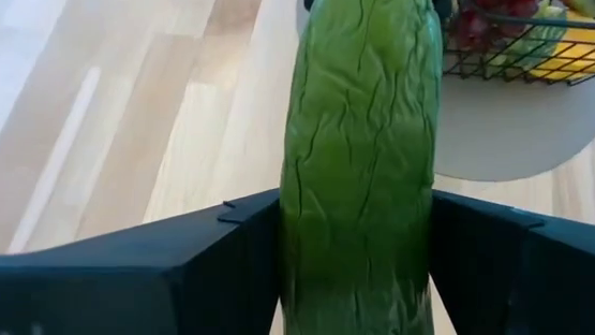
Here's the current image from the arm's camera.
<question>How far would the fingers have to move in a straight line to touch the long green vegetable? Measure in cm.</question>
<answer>about 4.0 cm</answer>
